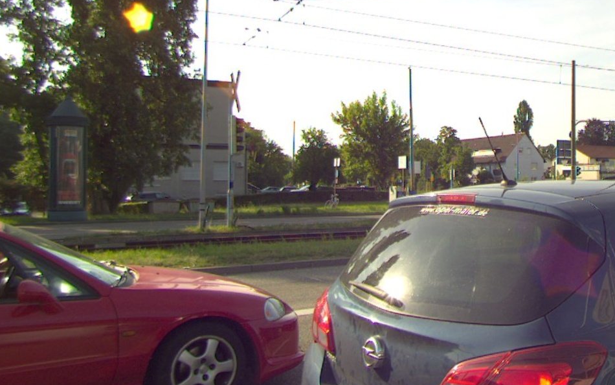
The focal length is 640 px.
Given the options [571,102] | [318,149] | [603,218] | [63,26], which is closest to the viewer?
[603,218]

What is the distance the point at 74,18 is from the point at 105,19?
13.1 feet

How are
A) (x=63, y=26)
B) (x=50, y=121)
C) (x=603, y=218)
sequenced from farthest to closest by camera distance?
(x=63, y=26)
(x=50, y=121)
(x=603, y=218)

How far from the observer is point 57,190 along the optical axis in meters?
30.1

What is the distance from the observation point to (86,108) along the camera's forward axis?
3608 cm

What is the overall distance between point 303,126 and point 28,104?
83.1 ft

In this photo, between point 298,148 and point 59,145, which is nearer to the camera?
point 59,145

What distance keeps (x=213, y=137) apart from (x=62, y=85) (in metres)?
30.2

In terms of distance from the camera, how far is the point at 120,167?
4171cm

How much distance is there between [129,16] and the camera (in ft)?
121

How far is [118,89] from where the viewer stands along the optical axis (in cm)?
3587

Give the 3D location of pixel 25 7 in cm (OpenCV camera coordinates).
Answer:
(-1390, -906, 3546)

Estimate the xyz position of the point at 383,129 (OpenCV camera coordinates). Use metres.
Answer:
(7.24, -5.68, 59.74)

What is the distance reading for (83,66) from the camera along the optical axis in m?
39.1

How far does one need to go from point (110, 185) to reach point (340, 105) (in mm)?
29340

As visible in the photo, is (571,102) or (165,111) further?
(571,102)

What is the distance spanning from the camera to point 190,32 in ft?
131

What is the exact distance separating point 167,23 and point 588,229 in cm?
3756

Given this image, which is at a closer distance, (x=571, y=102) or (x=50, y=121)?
(x=50, y=121)

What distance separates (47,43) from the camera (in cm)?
3766

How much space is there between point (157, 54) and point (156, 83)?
285cm

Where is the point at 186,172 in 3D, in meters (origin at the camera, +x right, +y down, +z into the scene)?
(-11.09, -1.84, 64.39)

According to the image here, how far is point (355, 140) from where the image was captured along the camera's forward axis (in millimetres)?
61659
